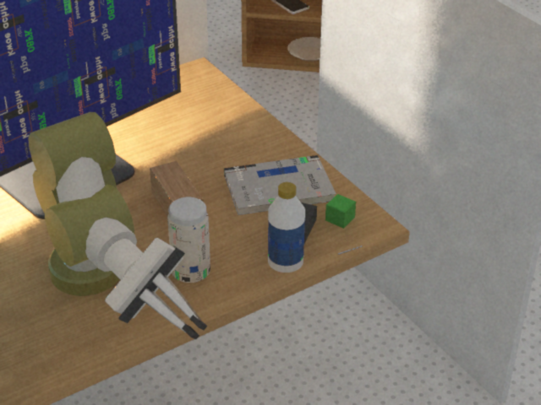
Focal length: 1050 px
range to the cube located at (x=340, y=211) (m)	1.86
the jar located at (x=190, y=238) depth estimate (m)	1.69
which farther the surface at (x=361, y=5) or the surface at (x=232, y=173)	surface at (x=361, y=5)
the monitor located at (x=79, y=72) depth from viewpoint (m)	1.88
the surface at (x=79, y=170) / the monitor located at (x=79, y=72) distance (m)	0.37
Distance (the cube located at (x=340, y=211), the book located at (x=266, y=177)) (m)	0.18
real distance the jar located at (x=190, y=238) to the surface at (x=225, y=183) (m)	0.30
